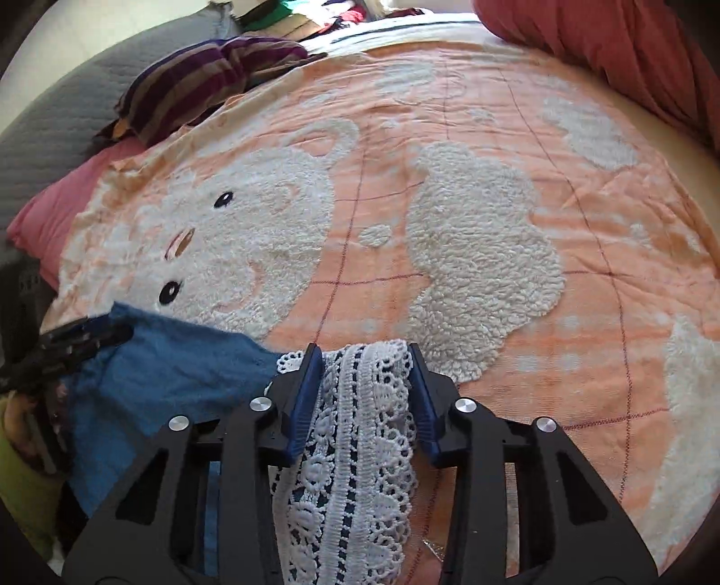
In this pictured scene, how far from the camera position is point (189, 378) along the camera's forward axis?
123 mm

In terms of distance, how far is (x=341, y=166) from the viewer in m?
0.22

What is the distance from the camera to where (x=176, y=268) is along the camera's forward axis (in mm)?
218

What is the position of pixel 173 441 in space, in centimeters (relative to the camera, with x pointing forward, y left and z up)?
(5.5, 5.2, -4.3)

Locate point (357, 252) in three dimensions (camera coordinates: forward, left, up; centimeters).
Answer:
(16.3, 0.1, 2.1)

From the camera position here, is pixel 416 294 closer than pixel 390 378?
No

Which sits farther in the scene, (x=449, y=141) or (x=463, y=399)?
(x=449, y=141)

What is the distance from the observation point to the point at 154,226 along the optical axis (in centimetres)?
30.7

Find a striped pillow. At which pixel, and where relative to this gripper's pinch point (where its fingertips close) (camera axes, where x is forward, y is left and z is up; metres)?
[203, 86], offset (0.349, 0.398, 0.546)

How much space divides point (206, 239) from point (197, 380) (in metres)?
0.15

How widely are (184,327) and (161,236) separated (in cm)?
20.5

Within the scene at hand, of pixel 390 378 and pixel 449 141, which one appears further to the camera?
pixel 449 141

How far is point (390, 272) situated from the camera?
147 millimetres

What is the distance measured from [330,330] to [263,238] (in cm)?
10.3

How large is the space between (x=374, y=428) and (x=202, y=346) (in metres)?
0.11

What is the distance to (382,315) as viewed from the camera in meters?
0.13

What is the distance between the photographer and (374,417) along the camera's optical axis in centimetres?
8.3

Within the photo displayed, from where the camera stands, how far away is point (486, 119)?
207 millimetres
